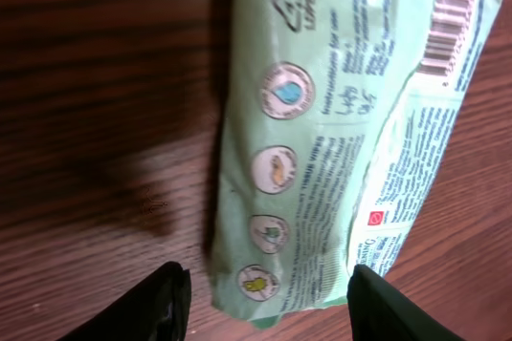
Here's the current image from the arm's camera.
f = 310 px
### Looking from the camera, where would a wedge on the green wipes pack stop it from drifting sideways into the barcode, left or right?
right

### In the camera image, is it false that the green wipes pack isn't on the barcode's left?
yes

